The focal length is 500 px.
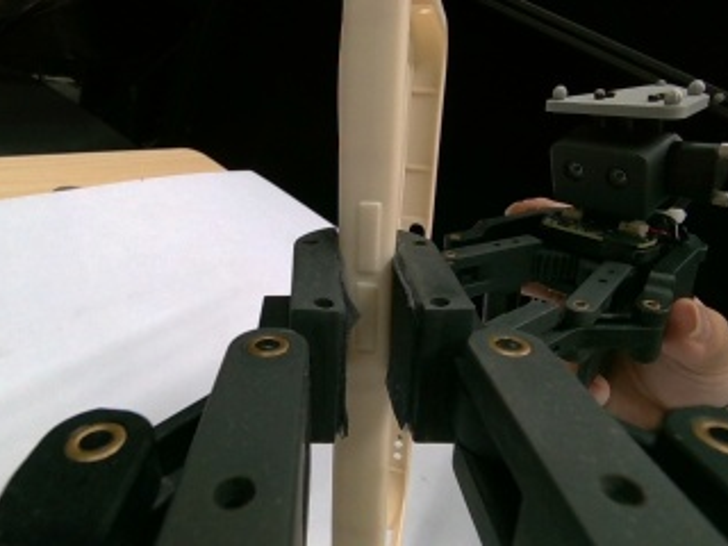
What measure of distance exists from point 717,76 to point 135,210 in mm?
1079

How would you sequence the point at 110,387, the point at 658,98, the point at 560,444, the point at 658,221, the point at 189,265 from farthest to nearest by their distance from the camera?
the point at 189,265 > the point at 110,387 > the point at 658,221 > the point at 658,98 > the point at 560,444

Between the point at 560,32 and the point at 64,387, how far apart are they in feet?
3.602

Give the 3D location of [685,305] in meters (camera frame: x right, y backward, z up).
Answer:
(0.128, -0.206, -0.013)

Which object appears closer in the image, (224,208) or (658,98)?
(658,98)

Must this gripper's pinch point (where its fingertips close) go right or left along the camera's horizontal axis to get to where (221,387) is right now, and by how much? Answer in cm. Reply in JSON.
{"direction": "left", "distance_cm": 2.1}

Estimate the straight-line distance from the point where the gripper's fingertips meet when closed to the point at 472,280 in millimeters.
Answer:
121

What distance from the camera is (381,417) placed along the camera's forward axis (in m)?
0.103

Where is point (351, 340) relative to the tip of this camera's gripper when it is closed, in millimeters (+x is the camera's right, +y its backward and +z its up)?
(-5, 11, -12)

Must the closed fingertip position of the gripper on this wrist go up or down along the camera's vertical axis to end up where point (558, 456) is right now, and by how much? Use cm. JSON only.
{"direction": "down", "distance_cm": 1.8}

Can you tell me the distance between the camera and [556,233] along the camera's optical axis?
226 mm

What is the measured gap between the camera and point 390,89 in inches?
3.44

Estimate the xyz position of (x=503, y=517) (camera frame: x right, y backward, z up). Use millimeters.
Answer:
(19, -68, -33)

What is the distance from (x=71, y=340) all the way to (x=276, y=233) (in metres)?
0.276

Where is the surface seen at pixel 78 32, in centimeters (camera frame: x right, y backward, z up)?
(-57.1, -94.4, 48.1)

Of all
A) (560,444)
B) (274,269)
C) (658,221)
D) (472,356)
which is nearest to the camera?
(560,444)

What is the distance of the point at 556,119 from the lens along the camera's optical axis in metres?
1.079

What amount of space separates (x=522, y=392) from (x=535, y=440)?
0.010 meters

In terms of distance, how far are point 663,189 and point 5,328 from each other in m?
0.344

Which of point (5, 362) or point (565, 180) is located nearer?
point (565, 180)

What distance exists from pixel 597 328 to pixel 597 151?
75mm

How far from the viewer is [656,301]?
0.179 meters

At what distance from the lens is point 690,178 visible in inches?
7.69

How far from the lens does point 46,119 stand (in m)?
0.967

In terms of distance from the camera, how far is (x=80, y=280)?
336 mm

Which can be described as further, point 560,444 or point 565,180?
point 565,180

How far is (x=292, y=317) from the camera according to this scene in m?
0.082
